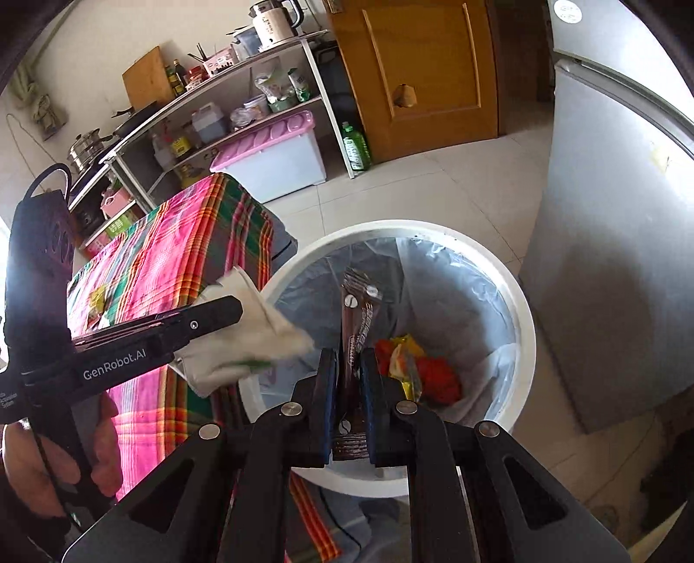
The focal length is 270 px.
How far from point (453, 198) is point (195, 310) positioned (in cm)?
104.1

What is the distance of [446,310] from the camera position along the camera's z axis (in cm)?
28.4

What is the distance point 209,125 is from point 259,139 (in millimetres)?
330

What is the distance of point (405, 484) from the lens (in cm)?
12.9

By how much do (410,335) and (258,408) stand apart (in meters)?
0.22

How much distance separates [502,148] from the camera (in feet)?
3.62

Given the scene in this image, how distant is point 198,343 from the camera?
5.75 inches

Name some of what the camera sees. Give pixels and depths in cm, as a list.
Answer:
- brown snack wrapper [358, 321]: 12.4 cm

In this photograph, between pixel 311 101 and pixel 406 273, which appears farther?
pixel 311 101

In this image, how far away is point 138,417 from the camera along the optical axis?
0.508 feet

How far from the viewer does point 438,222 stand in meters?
0.91

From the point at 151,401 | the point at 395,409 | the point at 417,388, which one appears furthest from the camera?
the point at 417,388

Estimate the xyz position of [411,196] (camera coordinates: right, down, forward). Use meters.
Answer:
(0.270, -0.387, 1.024)

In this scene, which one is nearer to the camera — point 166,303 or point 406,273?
point 166,303

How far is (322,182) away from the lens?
1.25 meters

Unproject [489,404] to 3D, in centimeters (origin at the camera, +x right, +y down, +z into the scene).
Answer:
(11.9, 9.3, 18.3)

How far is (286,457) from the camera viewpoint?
59mm

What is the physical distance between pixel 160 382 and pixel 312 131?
3.769ft
